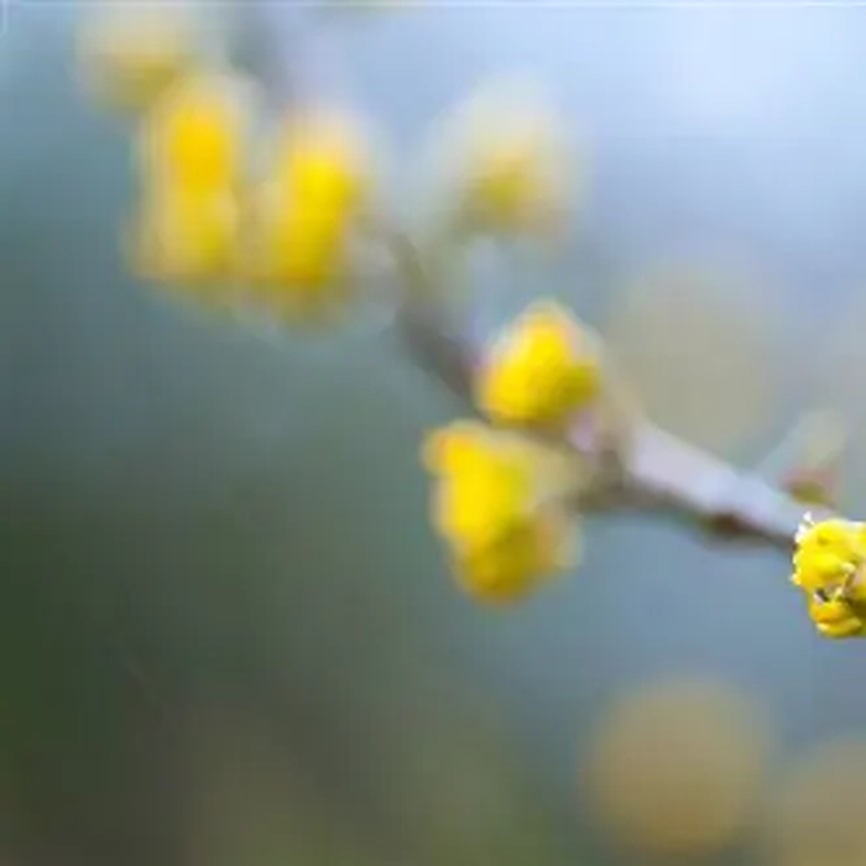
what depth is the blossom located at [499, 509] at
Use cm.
roughly 24.0cm
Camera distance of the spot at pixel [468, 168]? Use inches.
roughly 11.4in
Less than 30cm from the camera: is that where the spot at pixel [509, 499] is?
yes
